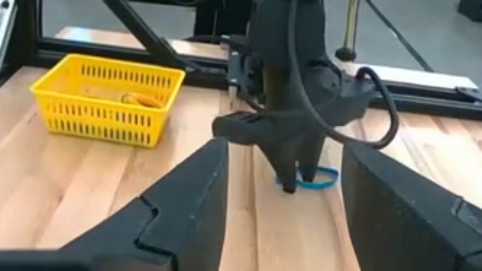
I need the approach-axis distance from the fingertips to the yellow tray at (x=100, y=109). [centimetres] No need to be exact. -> 37
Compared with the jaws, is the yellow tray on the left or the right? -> left
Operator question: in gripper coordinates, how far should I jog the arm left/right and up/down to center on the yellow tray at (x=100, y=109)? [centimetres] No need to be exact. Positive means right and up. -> [-17, -16]
